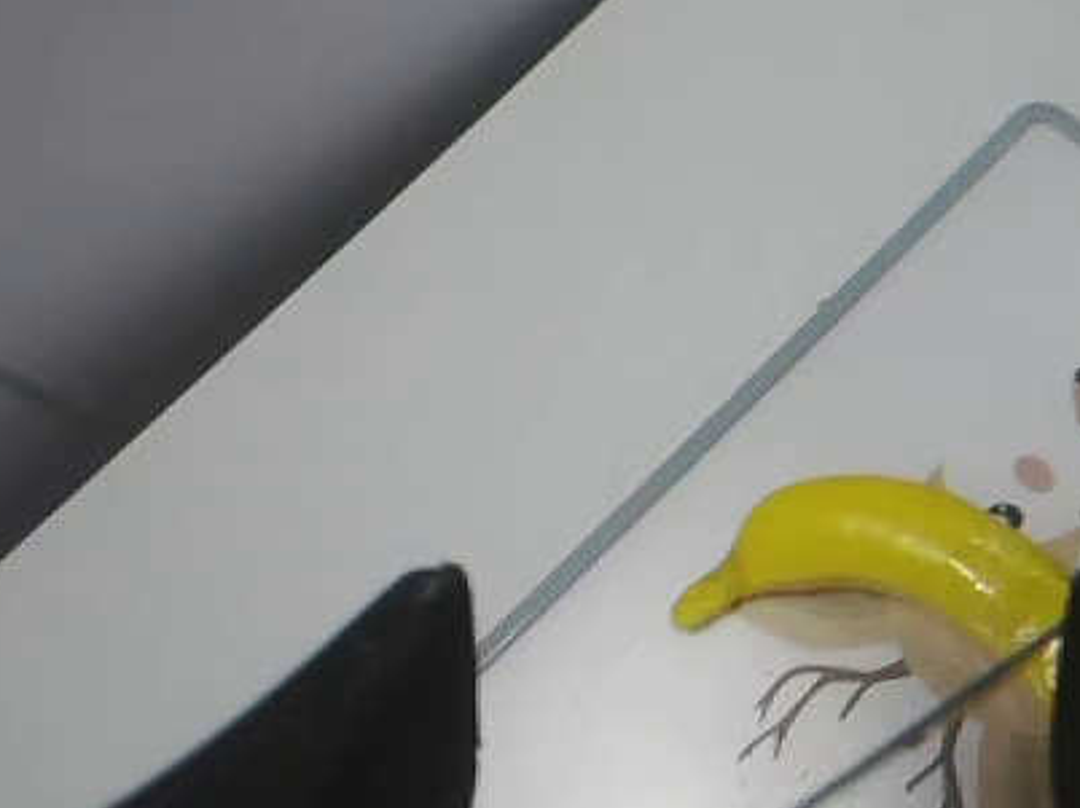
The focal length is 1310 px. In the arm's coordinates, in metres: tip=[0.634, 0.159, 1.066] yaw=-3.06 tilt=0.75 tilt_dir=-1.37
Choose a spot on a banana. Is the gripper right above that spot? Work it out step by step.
Banana: pixel (901, 538)
Going straight down, the gripper lands at: (857, 803)
Offset right in the picture ≈ 0.016 m
Offset up in the picture ≈ 0.068 m
Picture right, in the arm's axes = (cos(yaw), sin(yaw)) = (cos(-3.06), sin(-3.06)) = (-0.997, -0.082)
Picture up, in the arm's axes = (-sin(yaw), cos(yaw)) = (0.082, -0.997)
Move = offset right × picture right + offset up × picture up = 0.016 × (-0.997, -0.082) + 0.068 × (0.082, -0.997) = (-0.010, -0.069) m
Goal = tip + move = (0.634, 0.159) + (-0.010, -0.069) = (0.624, 0.090) m
Distance to move = √((-0.010)² + (-0.069)²) = 0.070 m
Lined up (within 0.02 m)? 0.070 ≥ 0.02, so no
